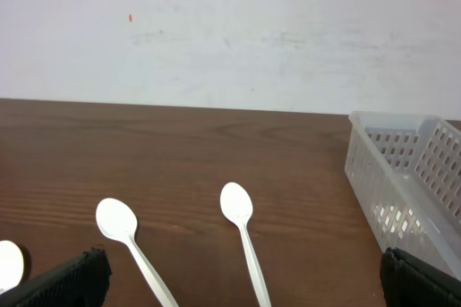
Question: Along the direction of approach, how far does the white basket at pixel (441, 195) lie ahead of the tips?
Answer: Around 236mm forward.

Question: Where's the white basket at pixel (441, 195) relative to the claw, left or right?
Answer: Right, as far as I can tell.

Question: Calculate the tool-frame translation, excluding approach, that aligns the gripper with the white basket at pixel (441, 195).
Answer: It's 250mm right and 125mm down.

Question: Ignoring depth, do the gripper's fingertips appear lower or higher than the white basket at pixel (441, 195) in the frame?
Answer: The gripper's fingertips are lower in the frame.

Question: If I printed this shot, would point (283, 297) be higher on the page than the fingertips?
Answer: No.

